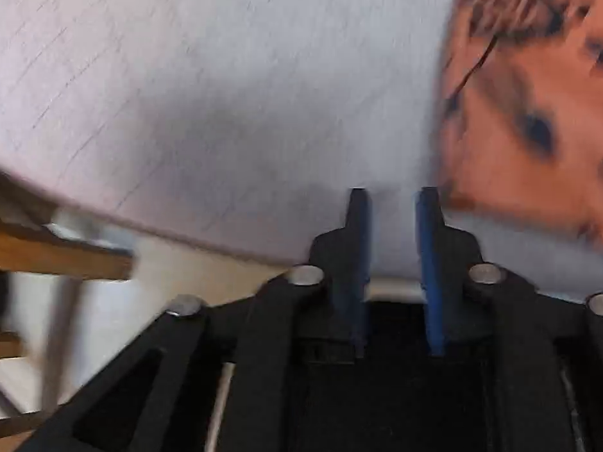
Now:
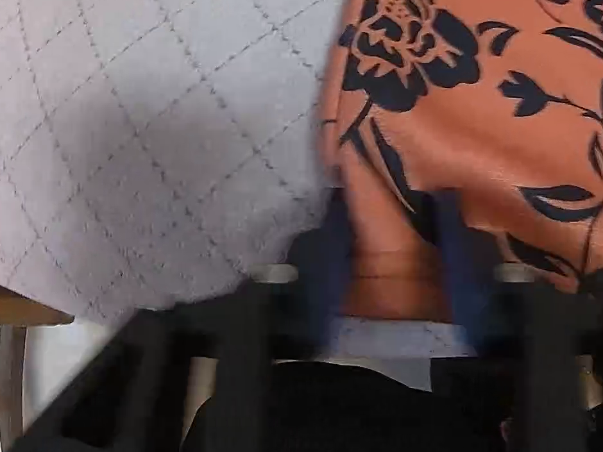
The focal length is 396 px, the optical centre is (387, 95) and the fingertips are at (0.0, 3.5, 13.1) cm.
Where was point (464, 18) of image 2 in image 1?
out of view
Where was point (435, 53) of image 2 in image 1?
[533, 15]
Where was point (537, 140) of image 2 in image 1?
out of view
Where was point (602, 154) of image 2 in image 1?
out of view
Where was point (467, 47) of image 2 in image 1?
[556, 15]
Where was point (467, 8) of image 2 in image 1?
out of view
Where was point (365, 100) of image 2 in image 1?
[485, 48]
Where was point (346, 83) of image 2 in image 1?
[468, 33]
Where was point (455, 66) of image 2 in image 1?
[548, 27]
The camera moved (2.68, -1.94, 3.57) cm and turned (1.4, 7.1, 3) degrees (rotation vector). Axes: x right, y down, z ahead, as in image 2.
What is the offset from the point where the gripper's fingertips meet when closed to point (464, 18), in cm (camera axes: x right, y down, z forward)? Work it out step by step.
In image 1: out of view, so can't triangulate
Depth ≈ 16.7 cm
Right of the camera ≈ 3.3 cm
Down from the camera ≈ -3.4 cm
From the fingertips = (right, down, depth) − fingertips = (3.3, -3.4, 16.7) − (0.0, 3.5, 13.1) = (3.3, -6.9, 3.6) cm
Between the fingers? no
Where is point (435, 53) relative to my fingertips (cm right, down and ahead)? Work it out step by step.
In image 1: (533, 15)
Lens distortion: too large to triangulate
Depth ≈ 15.4 cm
Right of the camera = (x − centre x) × depth / focal length = (435 − 387) × 15.4 / 396 = 1.9 cm
Down from the camera = (y − centre y) × depth / focal length = (53 − 95) × 15.4 / 396 = -1.6 cm
From the fingertips = (right, down, depth) − fingertips = (1.9, -1.6, 15.4) − (0.0, 3.5, 13.1) = (1.9, -5.1, 2.3) cm
Between the fingers? no
